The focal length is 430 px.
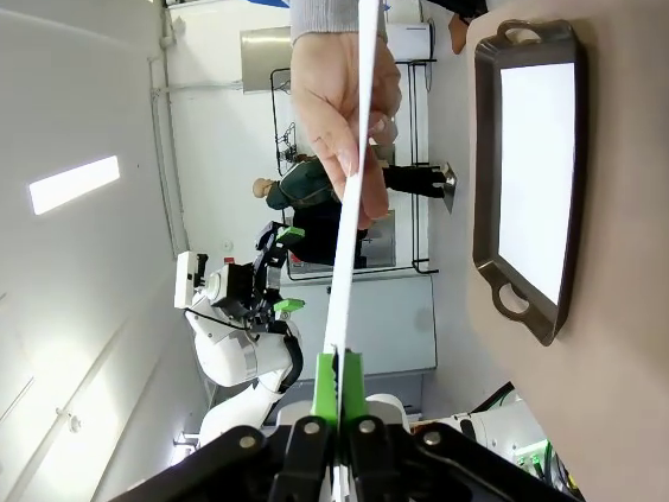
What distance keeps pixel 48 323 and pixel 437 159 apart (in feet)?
11.860

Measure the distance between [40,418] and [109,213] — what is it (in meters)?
1.650

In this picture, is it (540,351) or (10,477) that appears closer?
(540,351)

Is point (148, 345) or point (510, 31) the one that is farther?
point (148, 345)

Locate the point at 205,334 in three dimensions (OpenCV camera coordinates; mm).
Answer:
(-191, 123, 609)

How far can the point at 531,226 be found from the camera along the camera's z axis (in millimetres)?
551

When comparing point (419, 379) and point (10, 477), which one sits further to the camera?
point (419, 379)

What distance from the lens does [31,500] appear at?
1484 millimetres

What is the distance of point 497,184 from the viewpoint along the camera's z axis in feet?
2.140

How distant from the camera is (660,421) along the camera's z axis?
294mm

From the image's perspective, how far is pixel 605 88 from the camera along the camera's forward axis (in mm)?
352

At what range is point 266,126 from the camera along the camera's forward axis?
4.156 meters

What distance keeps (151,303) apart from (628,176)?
3771 mm

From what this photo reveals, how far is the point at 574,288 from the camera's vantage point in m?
0.461

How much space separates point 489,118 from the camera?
634 mm

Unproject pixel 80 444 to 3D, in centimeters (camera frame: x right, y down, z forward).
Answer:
(-153.8, 116.6, 208.2)

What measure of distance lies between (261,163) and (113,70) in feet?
5.854

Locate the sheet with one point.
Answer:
[345,239]
